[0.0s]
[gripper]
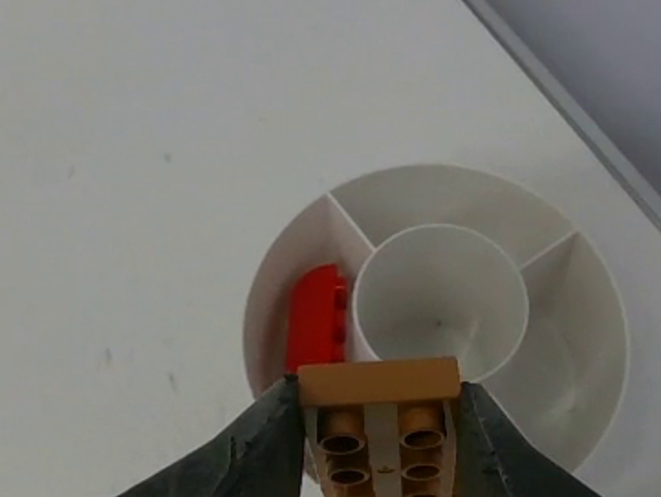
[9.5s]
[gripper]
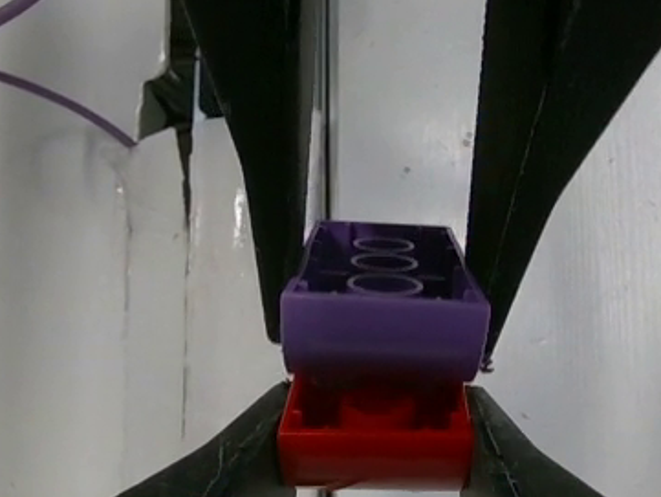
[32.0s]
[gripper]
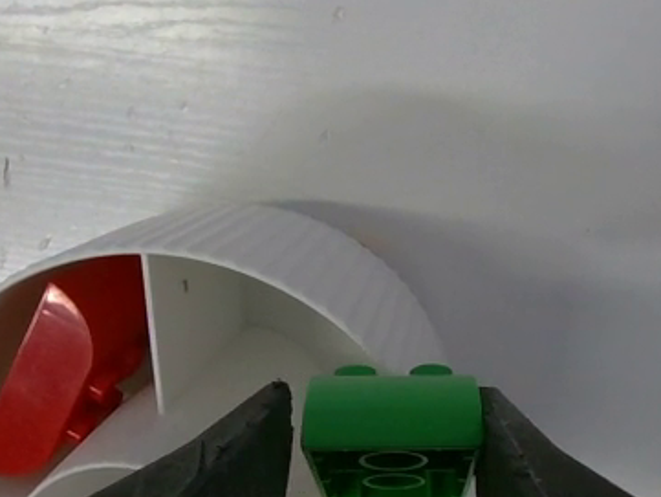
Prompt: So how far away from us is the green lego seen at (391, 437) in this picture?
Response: Depth: 0.129 m.

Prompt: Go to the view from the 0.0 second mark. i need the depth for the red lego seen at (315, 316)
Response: 0.278 m, roughly.

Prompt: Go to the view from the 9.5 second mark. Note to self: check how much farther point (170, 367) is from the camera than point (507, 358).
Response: Something like 0.090 m.

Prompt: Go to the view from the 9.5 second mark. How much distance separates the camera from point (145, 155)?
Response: Depth: 0.522 m.

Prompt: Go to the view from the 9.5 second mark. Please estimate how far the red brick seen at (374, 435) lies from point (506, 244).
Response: They're about 0.037 m apart.

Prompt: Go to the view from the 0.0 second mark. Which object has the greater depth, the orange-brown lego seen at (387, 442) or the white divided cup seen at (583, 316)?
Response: I'd go with the white divided cup.

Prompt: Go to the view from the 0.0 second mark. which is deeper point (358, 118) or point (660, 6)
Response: The more distant is point (358, 118).

